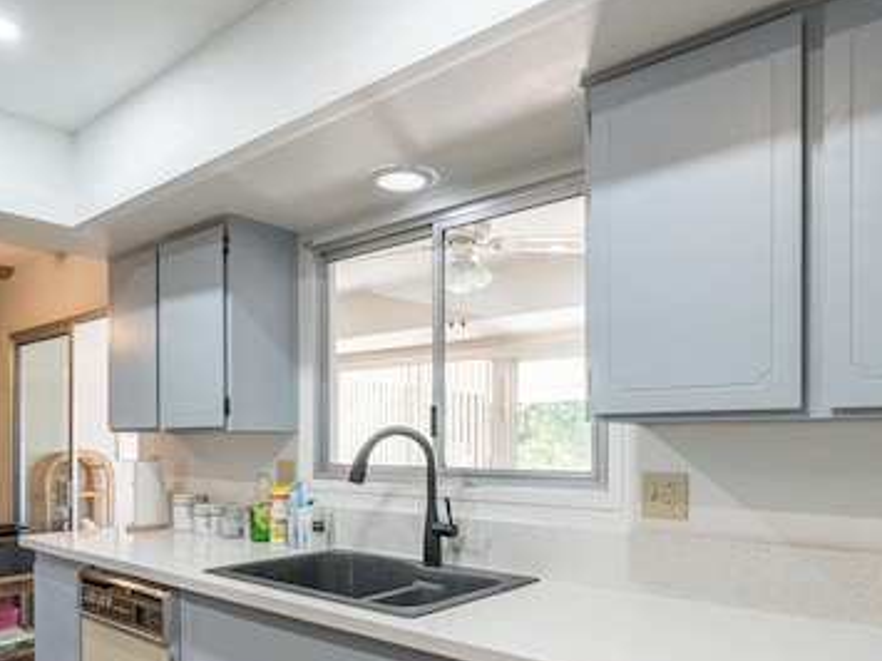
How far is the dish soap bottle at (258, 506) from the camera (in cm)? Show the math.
Opposite edges: (260, 470), (258, 542)
True span ≈ 27.4 cm
Span in the image = √((260 - 258)² + (542 - 470)²) = 72 px
Focal length ≈ 730 px
Depth = focal length · true span / span in the image = 730 · 27.4 / 72 = 277.8 cm
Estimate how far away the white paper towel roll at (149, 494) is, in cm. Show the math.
Opposite edges: (149, 458), (149, 529)
True span ≈ 31.9 cm
Span in the image = 529 - 458 = 71 px
Depth = focal length · true span / span in the image = 730 · 31.9 / 71 = 328.0 cm
